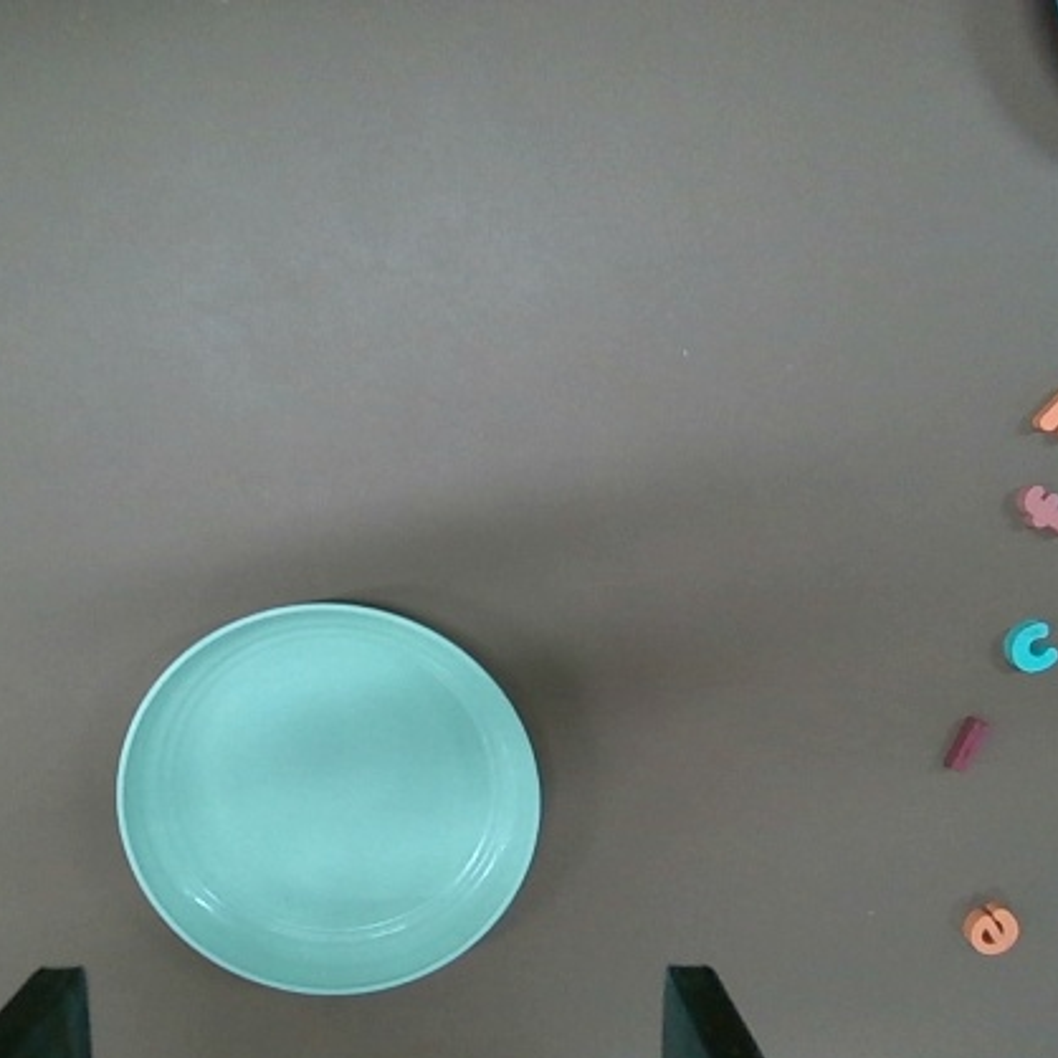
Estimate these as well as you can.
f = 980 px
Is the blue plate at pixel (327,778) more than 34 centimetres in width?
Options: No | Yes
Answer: No
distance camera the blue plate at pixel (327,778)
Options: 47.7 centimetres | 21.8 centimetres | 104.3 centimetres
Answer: 47.7 centimetres
